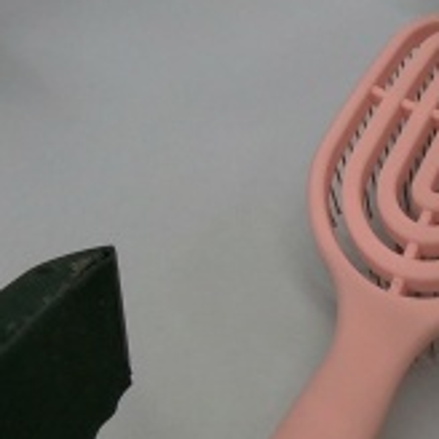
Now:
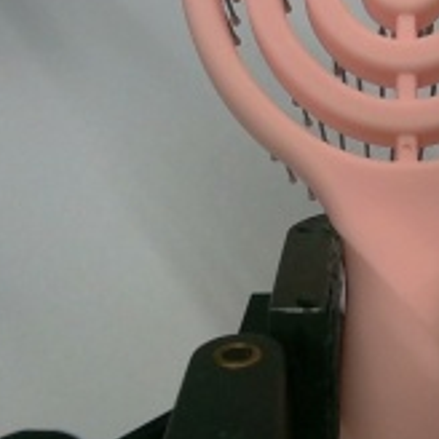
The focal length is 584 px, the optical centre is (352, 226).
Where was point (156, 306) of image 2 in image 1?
hidden
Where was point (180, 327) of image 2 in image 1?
hidden
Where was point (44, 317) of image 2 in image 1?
out of view
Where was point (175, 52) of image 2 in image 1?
[104, 118]
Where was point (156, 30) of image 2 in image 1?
[86, 101]
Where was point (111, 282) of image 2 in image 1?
hidden
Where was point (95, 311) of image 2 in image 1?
hidden
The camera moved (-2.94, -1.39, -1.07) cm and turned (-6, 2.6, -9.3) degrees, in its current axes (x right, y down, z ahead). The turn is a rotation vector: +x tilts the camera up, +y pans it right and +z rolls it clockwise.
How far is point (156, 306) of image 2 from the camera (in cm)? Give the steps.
Same point in image 1: hidden, so can't triangulate
Estimated depth ≈ 18.3 cm
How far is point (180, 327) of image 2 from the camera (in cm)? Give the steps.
Same point in image 1: hidden, so can't triangulate
Estimated depth ≈ 18.0 cm
